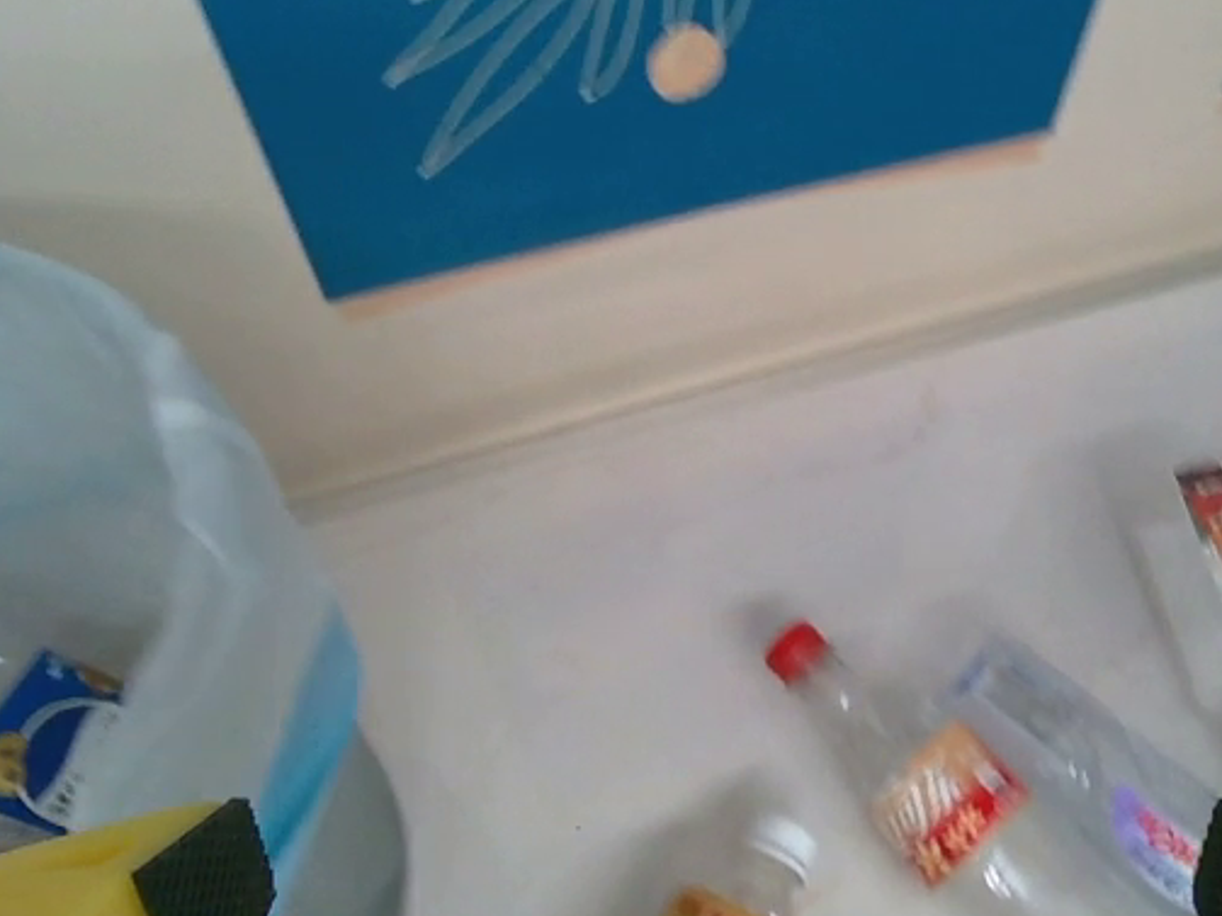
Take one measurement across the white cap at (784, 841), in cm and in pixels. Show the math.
Real size ≈ 2.9 cm
Endpoints: (756, 823), (813, 860)
Size in pixels = sqrt((813 - 756)^2 + (860 - 823)^2) = 68 px
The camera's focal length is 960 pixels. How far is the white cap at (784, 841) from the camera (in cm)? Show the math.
Distance from the camera = focal length * real size / size in pixels = 960 * 2.9 / 68 = 40.9 cm
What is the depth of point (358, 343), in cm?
49.5
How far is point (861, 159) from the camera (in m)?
0.520
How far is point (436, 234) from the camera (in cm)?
46.0
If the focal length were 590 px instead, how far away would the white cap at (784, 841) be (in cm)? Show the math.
Distance from the camera = focal length * real size / size in pixels = 590 * 2.9 / 68 = 25.2 cm
